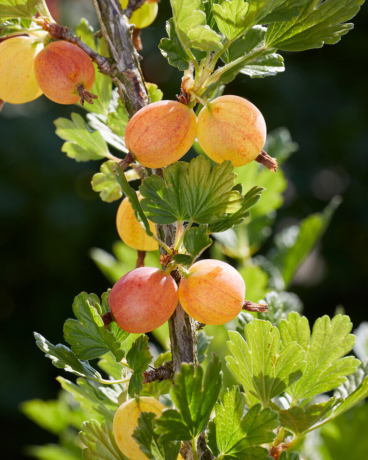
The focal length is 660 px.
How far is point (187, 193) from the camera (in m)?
0.209
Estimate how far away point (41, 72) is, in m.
0.220
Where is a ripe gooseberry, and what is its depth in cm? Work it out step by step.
Location: (161, 133)
Opposite edges: (131, 152), (193, 113)
Size in pixels = √((193 − 131)² + (152 − 113)²) = 73 px
True size ≈ 2.2 cm
Distance from the camera = focal length × true size / size in pixels = 660 × 2.2 / 73 = 19.9 cm
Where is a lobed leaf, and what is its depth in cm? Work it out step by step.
Location: (320, 352)
Opposite edges: (320, 318), (321, 392)
Size in pixels = √((321 − 320)² + (392 − 318)²) = 74 px
True size ≈ 2.6 cm
Distance from the camera = focal length × true size / size in pixels = 660 × 2.6 / 74 = 23.2 cm
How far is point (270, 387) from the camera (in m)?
0.218
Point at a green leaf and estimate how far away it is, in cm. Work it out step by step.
Location: (191, 193)
Opposite edges: (142, 199), (238, 191)
Size in pixels = √((238 − 142)² + (199 − 191)²) = 96 px
True size ≈ 3.0 cm
Distance from the camera = focal length × true size / size in pixels = 660 × 3.0 / 96 = 20.6 cm
